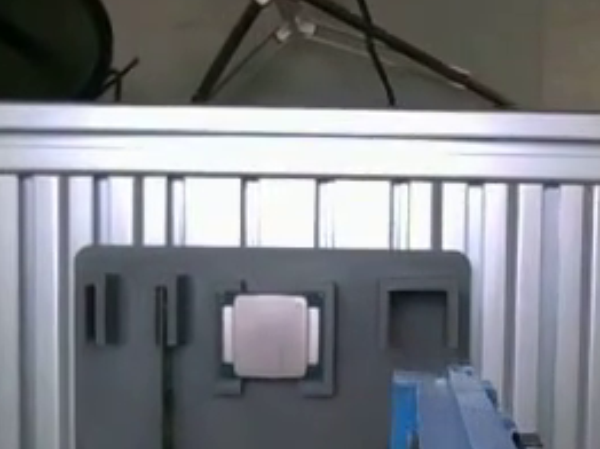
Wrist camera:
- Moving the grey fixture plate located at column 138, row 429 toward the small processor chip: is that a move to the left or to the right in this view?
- Right.
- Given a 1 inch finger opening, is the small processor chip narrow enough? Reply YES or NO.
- NO.
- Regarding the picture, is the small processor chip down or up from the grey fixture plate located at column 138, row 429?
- Up.
